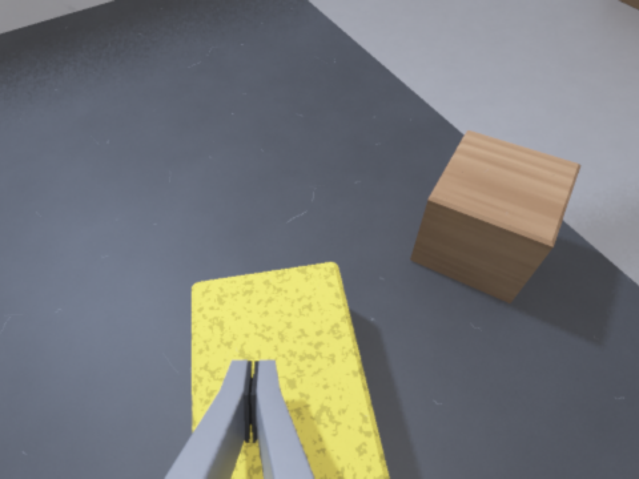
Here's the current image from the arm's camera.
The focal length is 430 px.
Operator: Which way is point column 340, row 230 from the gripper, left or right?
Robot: Right
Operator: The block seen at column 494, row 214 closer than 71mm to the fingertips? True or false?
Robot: False
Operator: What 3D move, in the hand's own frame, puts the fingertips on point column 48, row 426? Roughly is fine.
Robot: 93mm to the left, then 44mm down, then 27mm forward
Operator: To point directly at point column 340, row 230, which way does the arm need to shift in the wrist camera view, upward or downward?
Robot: Up
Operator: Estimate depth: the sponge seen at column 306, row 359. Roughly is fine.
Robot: 163mm
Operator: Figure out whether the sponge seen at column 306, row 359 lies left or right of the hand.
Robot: Right
